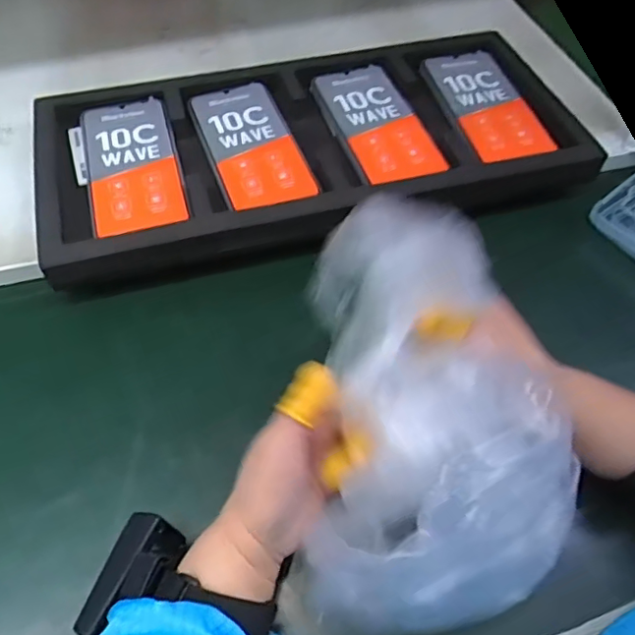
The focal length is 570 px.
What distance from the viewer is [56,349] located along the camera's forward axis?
0.44 metres

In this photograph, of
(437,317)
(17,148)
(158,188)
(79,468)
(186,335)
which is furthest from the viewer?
(17,148)

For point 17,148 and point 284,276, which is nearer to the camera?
point 284,276

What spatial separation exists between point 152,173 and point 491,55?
35.0 centimetres

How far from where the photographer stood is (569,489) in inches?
12.31

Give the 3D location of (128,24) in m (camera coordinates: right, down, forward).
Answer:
(-0.240, -0.372, 0.726)

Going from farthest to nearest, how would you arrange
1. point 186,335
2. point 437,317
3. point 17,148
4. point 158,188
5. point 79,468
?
point 17,148, point 158,188, point 186,335, point 79,468, point 437,317

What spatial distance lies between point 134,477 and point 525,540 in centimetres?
25.3

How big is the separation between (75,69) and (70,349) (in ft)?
1.10

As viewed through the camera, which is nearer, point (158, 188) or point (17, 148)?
point (158, 188)

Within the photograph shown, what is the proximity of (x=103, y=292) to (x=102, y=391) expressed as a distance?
0.09m

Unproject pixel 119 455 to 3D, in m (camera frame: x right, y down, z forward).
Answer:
(-0.139, 0.097, 0.403)

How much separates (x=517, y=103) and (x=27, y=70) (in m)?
0.50

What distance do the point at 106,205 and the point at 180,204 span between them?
0.06 metres

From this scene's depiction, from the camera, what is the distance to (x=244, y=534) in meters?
0.31

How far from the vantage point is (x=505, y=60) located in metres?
0.55

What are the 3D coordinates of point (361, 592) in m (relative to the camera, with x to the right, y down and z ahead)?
(0.024, 0.148, 0.308)

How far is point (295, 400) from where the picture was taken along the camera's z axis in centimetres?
31.0

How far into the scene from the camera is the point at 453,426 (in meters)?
0.30

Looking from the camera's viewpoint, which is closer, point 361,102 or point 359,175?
point 359,175

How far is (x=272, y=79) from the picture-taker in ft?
1.83

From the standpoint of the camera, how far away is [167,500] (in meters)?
0.39

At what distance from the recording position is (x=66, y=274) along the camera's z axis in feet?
1.42
